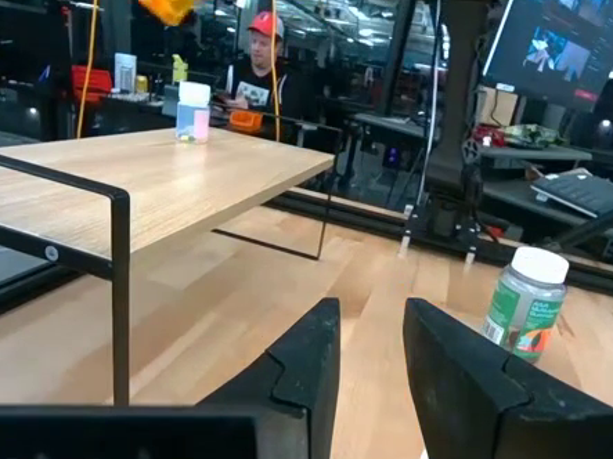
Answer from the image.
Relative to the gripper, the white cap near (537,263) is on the right.
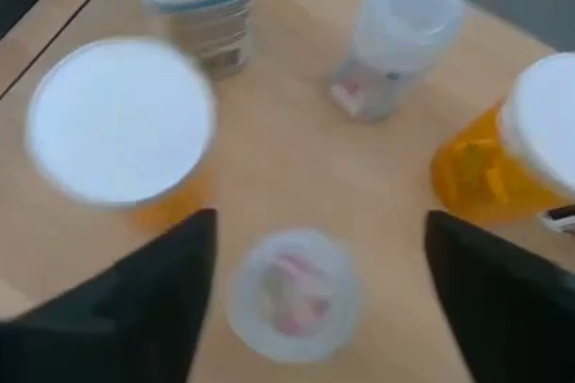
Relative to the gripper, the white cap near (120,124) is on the left.
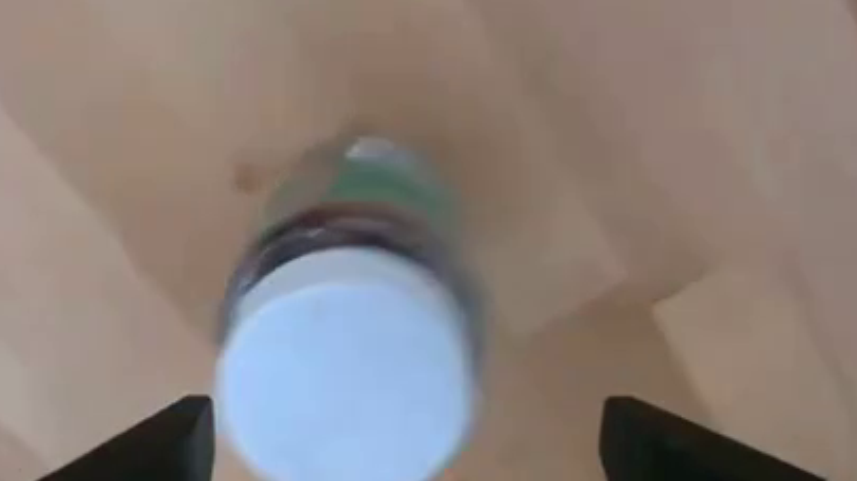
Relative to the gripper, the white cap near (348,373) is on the left.
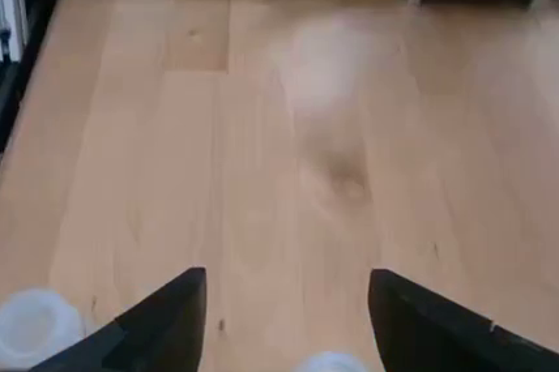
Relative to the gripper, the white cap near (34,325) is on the left.
